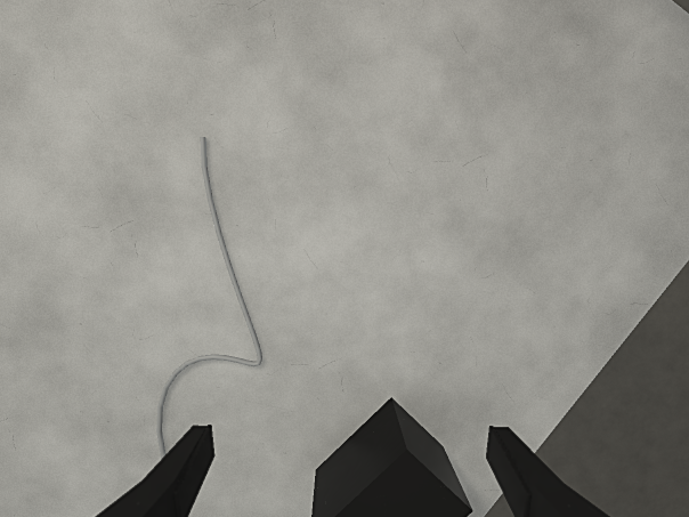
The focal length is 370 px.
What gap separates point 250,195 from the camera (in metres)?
0.227

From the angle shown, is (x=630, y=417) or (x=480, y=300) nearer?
(x=480, y=300)

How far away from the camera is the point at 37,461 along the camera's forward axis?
0.243 m

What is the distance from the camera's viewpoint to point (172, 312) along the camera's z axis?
0.234 metres

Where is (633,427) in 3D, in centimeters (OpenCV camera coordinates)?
(95.1, 55.5, 123.5)

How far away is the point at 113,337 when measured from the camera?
0.770 feet

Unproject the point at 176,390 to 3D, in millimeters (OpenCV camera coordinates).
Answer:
(-109, 85, 239)

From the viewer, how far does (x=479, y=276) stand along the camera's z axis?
23.5 centimetres

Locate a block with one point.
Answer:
(388, 482)

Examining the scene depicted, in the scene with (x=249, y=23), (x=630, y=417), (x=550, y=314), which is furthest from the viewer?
(x=630, y=417)

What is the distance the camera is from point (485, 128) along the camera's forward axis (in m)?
0.225

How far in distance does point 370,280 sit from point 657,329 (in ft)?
4.573

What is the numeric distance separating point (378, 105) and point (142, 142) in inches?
5.61

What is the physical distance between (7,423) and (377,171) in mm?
288

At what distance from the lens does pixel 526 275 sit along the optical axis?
23.5 cm

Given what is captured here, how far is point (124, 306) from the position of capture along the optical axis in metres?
0.233

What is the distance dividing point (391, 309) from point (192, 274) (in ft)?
0.416

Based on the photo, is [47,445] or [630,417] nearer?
[47,445]
